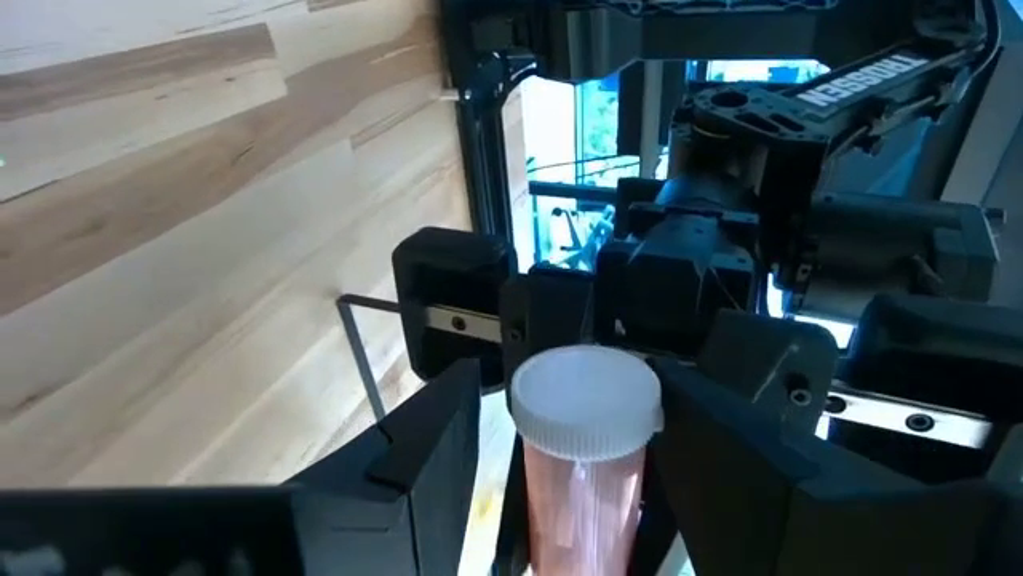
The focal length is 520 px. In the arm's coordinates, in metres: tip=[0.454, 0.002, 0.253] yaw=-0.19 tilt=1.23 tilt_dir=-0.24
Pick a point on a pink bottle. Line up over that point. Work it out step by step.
Pink bottle: at (587, 416)
Where the gripper would land: left of the image
Error right in the image ≈ -0.018 m, after correcting for the viewing angle (in raw pixels, the point is right of the landing spot)
Error up in the image ≈ 0.004 m
Image right, in the arm's axes = (cos(yaw), sin(yaw)) = (cos(-0.19), sin(-0.19)) = (0.982, -0.189)
Image up, in the arm's axes = (-sin(yaw), cos(yaw)) = (0.189, 0.982)
Move = error right × image right + error up × image up = -0.018 × (0.982, -0.189) + 0.004 × (0.189, 0.982) = (-0.017, 0.007) m
New position = tip + move = (0.454, 0.002) + (-0.017, 0.007) = (0.437, 0.009) m
Length of the move = √((-0.017)² + 0.007²) = 0.018 m
Already lined up (within 0.02 m)? 0.018 < 0.02, so yes
